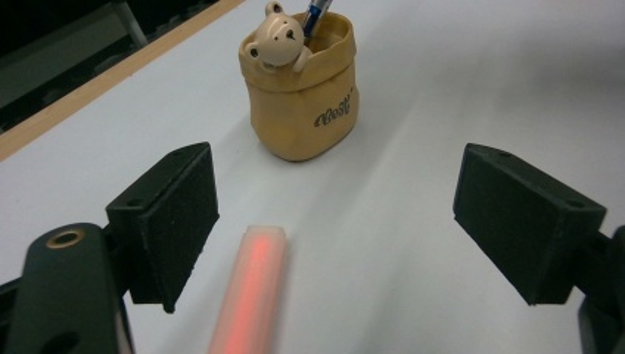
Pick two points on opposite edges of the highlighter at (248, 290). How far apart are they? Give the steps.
True span ≈ 2.7 cm
Endpoints: (228, 287), (279, 296)
Span in the image = √((279 − 228)² + (296 − 287)²) = 52 px
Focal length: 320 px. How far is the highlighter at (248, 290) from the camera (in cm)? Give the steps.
Depth = focal length × true span ÷ span in the image = 320 × 2.7 ÷ 52 = 16.6 cm
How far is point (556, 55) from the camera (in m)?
0.283
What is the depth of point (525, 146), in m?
0.220
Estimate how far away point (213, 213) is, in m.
0.100
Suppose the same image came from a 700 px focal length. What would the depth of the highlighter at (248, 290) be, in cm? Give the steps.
Depth = focal length × true span ÷ span in the image = 700 × 2.7 ÷ 52 = 36.3 cm
